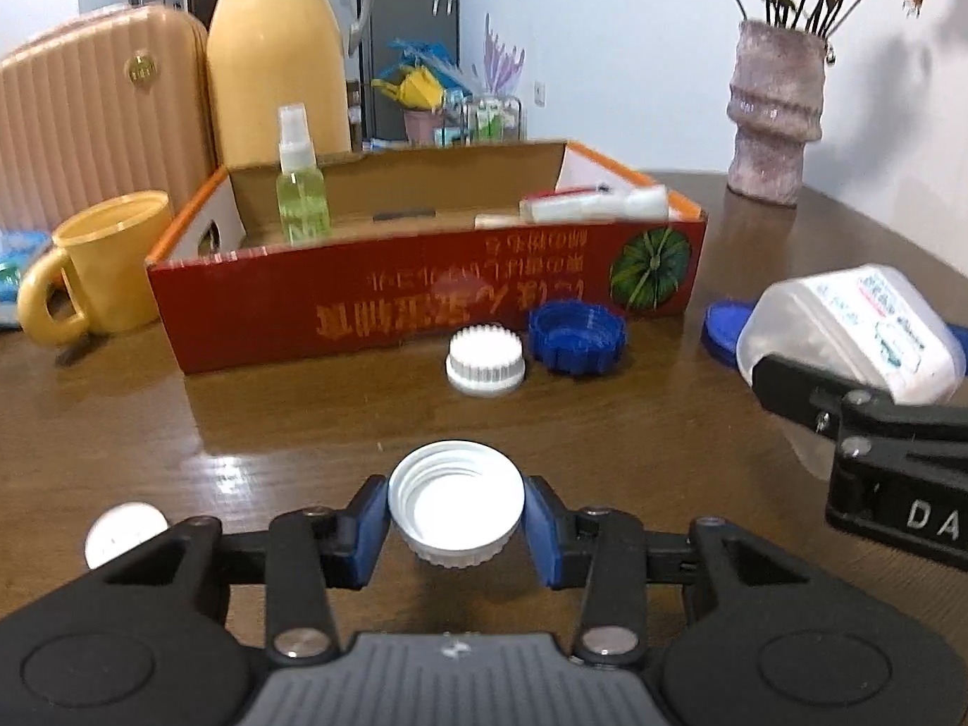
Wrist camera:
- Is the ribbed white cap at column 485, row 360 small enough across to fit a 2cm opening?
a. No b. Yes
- a.
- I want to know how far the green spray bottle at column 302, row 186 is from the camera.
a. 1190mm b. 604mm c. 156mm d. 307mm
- d.
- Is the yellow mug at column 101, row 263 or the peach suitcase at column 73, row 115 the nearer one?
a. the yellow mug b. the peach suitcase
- a.
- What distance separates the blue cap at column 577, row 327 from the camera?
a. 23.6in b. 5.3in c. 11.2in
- c.
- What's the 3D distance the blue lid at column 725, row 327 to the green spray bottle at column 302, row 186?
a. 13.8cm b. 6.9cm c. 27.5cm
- c.
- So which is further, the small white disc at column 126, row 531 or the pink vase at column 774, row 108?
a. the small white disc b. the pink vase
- b.
